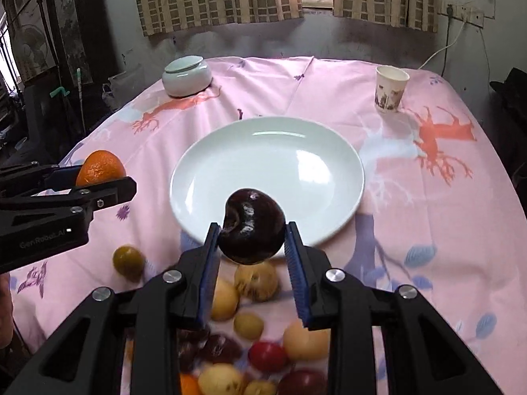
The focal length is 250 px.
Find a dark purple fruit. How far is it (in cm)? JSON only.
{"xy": [252, 235], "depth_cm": 11.0}
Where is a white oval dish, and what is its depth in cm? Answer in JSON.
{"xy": [298, 161], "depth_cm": 35.9}
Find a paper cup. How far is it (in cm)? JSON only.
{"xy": [391, 79], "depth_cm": 38.6}
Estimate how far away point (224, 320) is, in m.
0.206
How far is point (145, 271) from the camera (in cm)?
25.4
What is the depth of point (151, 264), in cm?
26.2
